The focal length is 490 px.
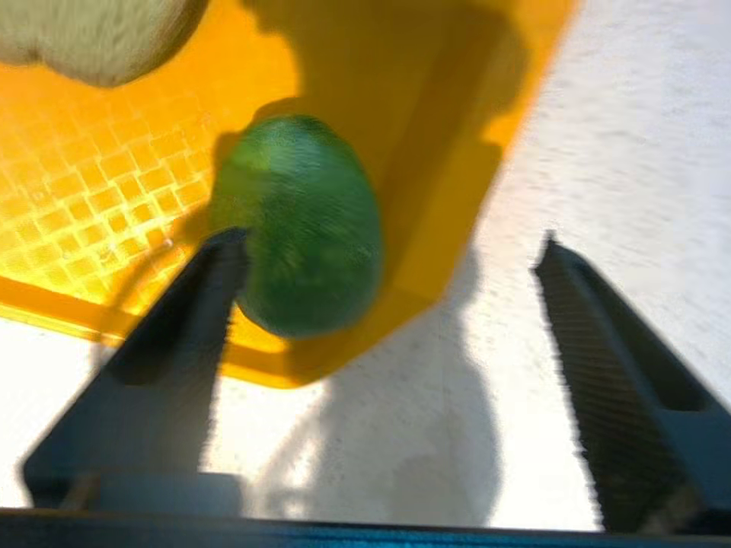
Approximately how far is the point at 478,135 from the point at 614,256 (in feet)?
0.429

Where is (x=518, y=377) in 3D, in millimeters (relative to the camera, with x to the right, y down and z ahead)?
(89, 60, 288)

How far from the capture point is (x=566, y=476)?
0.324m

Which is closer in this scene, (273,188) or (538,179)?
(273,188)

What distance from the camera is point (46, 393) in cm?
21.4

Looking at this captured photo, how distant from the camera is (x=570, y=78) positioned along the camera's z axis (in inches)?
9.55

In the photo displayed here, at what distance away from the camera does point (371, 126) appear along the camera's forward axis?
220 mm

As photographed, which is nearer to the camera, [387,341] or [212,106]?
[212,106]

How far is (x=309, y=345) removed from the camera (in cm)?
23.1

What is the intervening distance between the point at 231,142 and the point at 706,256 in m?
0.284

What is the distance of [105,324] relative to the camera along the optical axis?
0.662ft

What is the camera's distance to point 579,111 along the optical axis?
249mm

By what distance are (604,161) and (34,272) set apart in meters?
0.278

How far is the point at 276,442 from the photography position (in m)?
0.254

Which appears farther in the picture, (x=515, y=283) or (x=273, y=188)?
(x=515, y=283)

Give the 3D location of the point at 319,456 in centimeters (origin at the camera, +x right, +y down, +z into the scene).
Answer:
(-2.5, 9.9, 26.4)

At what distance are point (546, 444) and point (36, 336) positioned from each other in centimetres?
28.8
